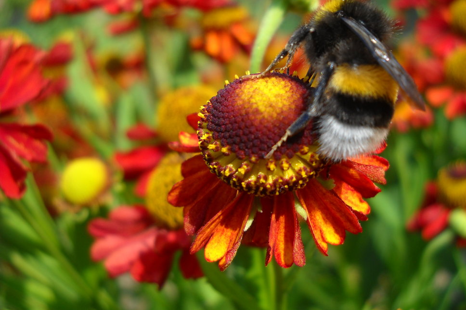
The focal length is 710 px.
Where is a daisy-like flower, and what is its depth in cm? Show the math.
Position in the image: (265, 183)
Edges: (183, 134), (361, 228)
Size in the image = sqrt((361 - 183)^2 + (228 - 134)^2) = 201 px
Physical size: about 2.3 cm
Distance = focal length * physical size / size in the image = 710 * 2.3 / 201 = 8.1 cm
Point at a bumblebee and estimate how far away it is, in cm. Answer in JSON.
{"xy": [348, 78], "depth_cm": 8.1}
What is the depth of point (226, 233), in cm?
7.9
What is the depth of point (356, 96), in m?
0.080
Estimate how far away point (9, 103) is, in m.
0.102
